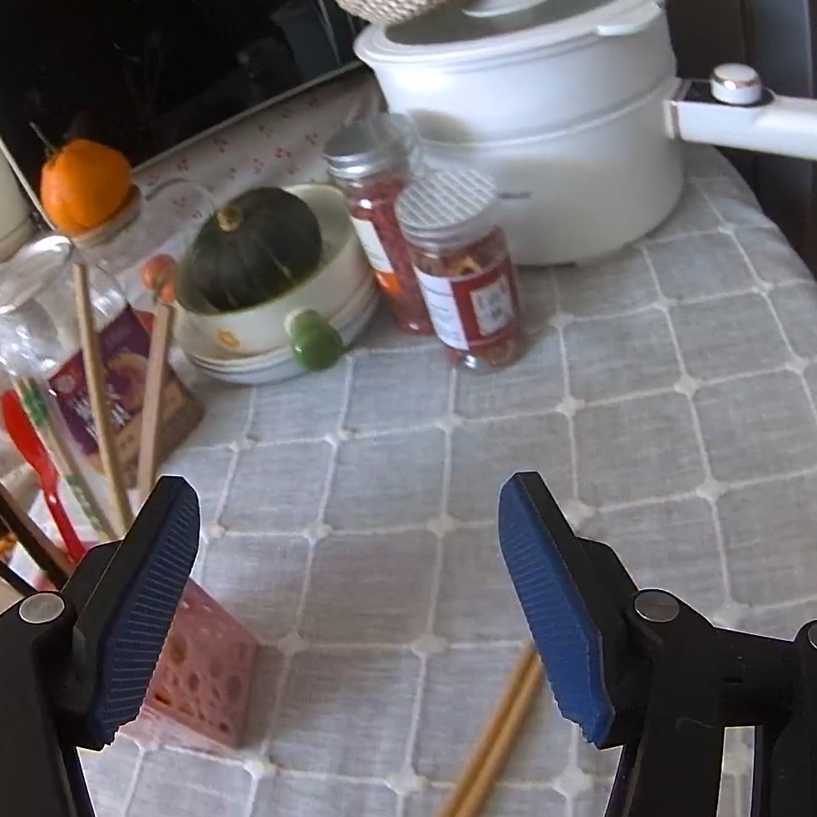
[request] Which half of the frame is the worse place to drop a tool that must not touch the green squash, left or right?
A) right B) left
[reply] B) left
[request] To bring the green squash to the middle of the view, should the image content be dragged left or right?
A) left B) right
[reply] B) right
